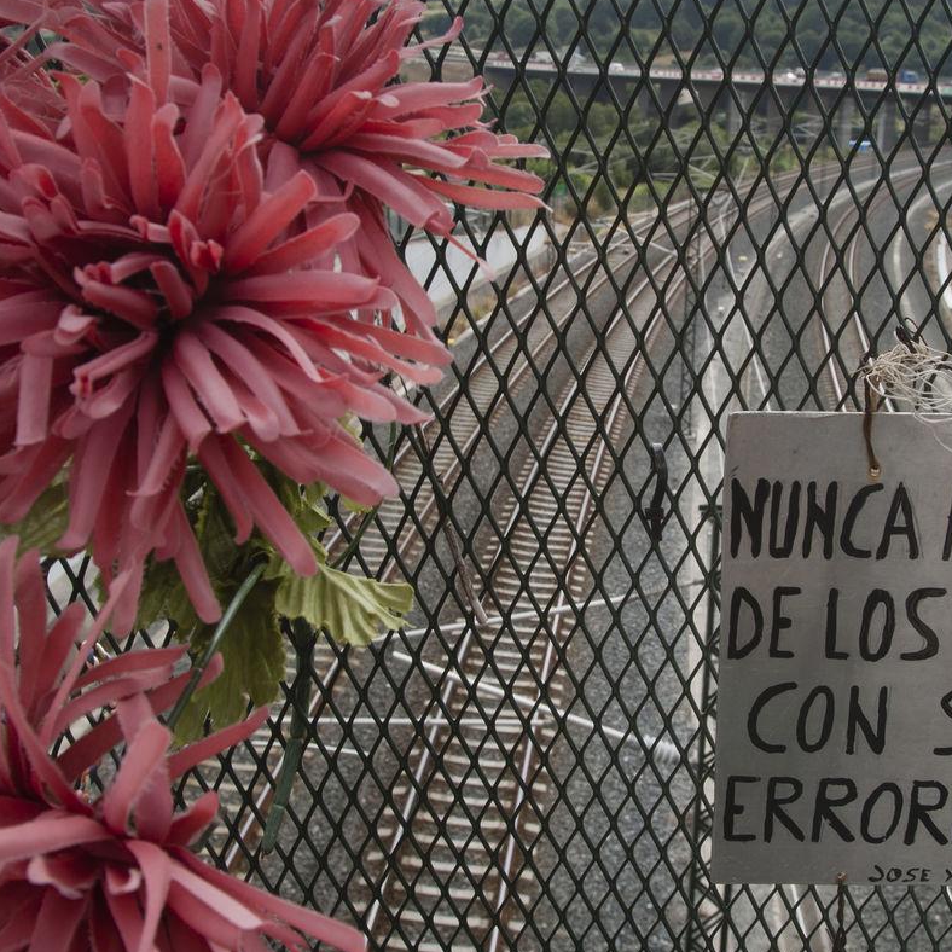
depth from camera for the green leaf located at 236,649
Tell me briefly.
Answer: Close to 0.494 meters.
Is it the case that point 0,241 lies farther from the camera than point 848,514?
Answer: Nope
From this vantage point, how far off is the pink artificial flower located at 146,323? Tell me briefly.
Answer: Its depth is about 0.354 meters.
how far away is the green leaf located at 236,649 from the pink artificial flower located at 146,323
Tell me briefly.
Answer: Best guess: 0.177 meters.
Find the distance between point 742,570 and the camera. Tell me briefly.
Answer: Roughly 0.652 meters from the viewpoint.
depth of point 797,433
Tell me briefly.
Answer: 0.629 meters or so.
